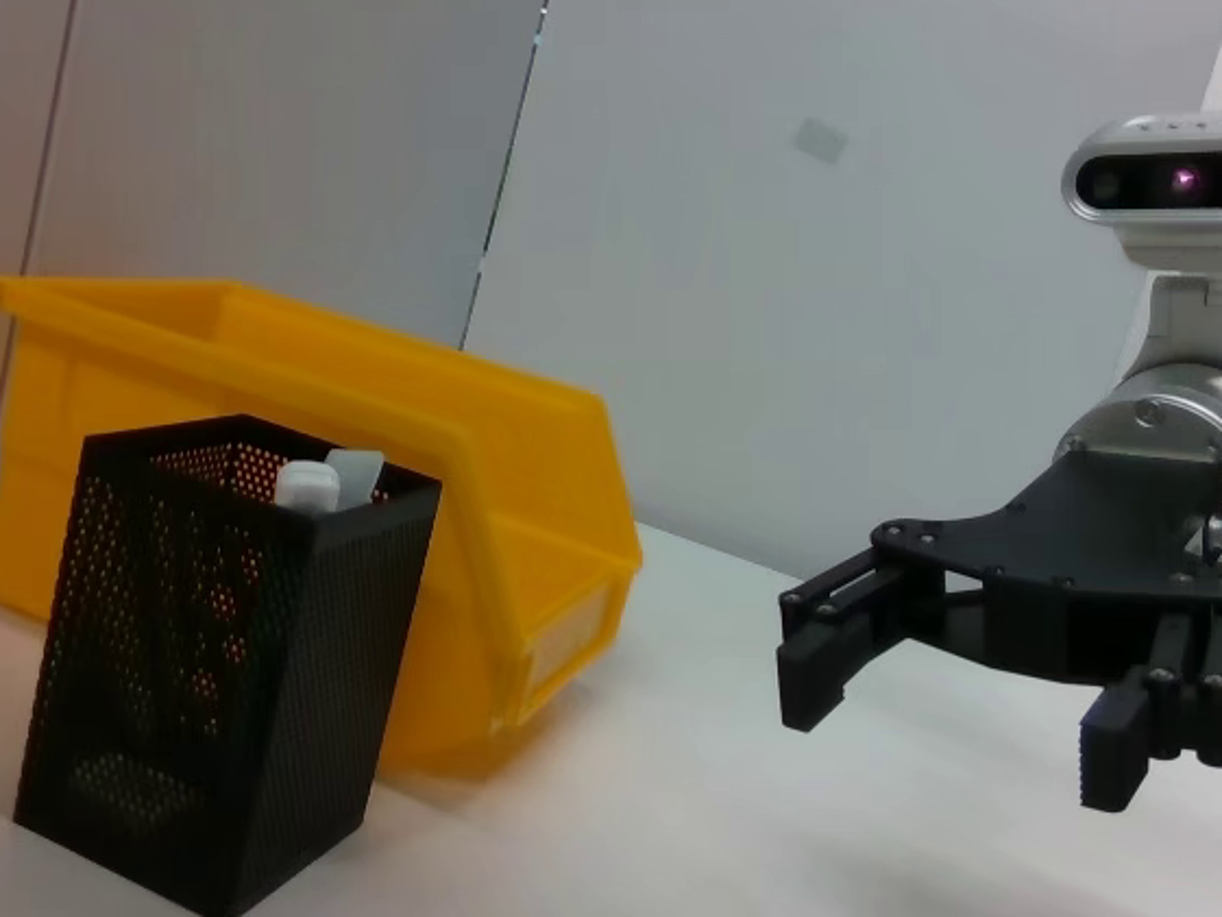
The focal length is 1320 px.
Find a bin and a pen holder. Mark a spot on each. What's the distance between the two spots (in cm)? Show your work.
Bin: pixel (534, 545), depth ≈ 54.0 cm
Pen holder: pixel (225, 643), depth ≈ 33.3 cm
Difference across the image ≈ 7.1 cm
Depth difference = 54.0 - 33.3 = 20.7 cm
Distance = √(difference across the image² + depth difference²) = √(7.1² + 20.7²) = 21.9 cm
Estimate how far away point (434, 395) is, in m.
0.551
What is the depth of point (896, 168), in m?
0.815
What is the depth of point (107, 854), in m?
0.351
